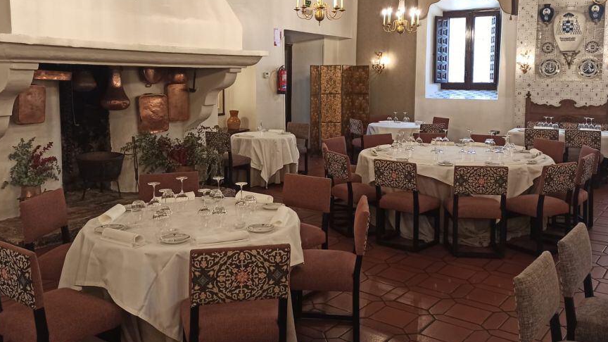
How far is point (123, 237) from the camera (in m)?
3.137
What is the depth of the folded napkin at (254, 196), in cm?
408.2
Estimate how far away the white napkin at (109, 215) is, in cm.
356.4
